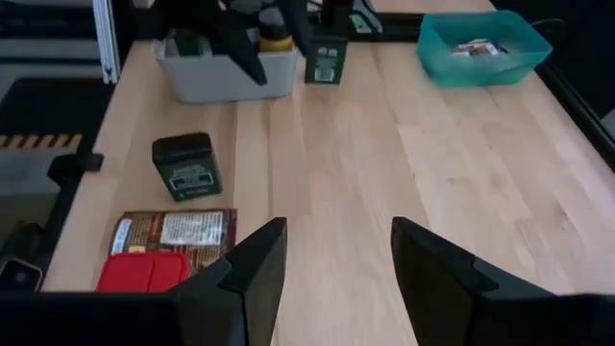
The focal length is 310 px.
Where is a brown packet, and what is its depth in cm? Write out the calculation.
Pixel: (190, 232)
Endpoints: (111, 239), (234, 239)
Apparent span = 234 - 111 = 123 px
True span ≈ 12.4 cm
Distance = focal length · true span / apparent span = 310 · 12.4 / 123 = 31.3 cm
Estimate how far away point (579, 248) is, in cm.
37.1
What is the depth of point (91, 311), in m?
0.035
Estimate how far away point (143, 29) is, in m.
0.527
